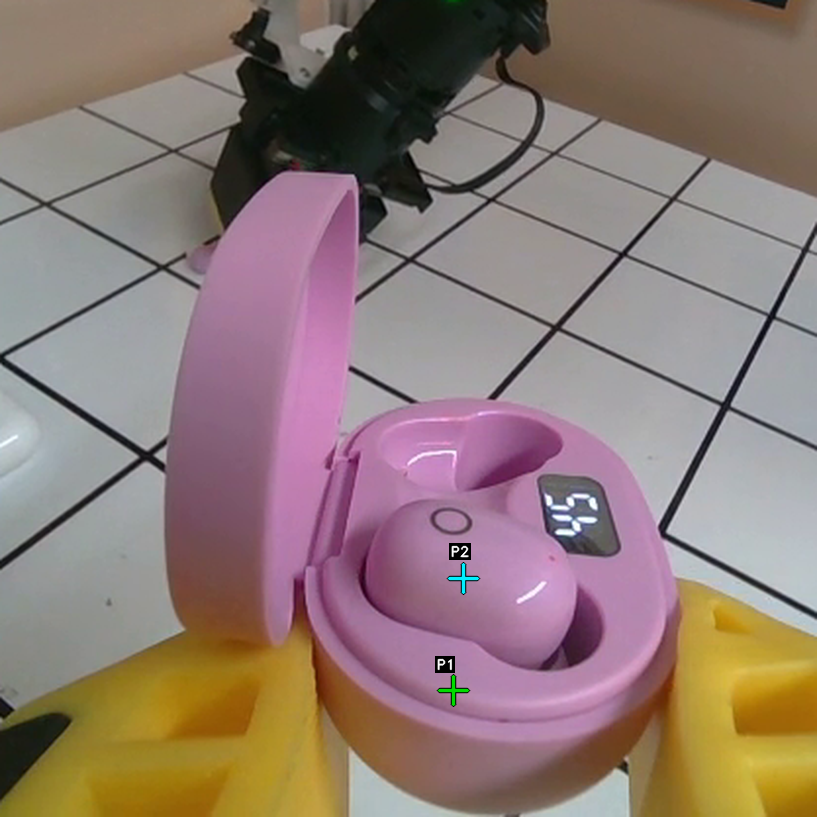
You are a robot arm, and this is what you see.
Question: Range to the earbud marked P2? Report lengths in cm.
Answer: About 7.3 cm.

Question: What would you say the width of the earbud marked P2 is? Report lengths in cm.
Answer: About 1.3 cm.

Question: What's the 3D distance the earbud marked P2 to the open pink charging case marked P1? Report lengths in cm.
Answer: About 1.0 cm.

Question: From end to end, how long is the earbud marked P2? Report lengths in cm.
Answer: About 2.1 cm.

